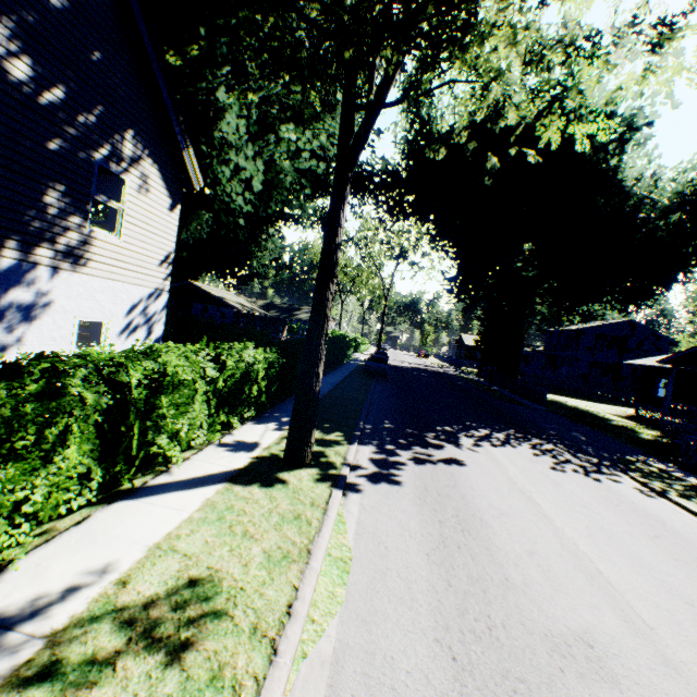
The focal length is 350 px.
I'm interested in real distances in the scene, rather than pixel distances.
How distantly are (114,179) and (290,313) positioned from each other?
1474 inches

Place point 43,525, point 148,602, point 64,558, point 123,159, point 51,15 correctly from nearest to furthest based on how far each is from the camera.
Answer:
point 148,602
point 64,558
point 43,525
point 51,15
point 123,159

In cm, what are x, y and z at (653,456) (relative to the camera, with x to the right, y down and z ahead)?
(1305, 463, 1489)

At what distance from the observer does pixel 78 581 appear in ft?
12.3

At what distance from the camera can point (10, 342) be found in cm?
652

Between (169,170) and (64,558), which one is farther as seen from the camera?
(169,170)

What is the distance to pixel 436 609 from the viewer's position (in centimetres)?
429

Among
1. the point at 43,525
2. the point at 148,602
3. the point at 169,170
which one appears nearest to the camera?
the point at 148,602

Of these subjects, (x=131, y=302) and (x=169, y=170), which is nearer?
(x=131, y=302)

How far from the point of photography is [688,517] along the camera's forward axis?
341 inches

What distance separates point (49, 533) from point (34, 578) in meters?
0.83

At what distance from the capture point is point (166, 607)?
358cm

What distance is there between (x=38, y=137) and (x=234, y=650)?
8739 millimetres

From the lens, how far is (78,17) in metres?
6.77

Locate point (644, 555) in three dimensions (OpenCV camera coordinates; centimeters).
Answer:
(543, 381, 639)

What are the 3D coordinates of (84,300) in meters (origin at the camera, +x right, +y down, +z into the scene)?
(-6.00, -1.10, 7.92)

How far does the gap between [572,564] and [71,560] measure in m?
7.17

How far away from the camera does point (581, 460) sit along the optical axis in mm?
12367

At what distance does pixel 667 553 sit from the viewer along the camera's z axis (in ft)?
21.7

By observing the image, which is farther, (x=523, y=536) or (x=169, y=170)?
(x=169, y=170)

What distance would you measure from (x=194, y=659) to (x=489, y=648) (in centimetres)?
307

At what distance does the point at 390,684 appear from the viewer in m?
3.27

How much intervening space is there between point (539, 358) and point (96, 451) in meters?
59.8
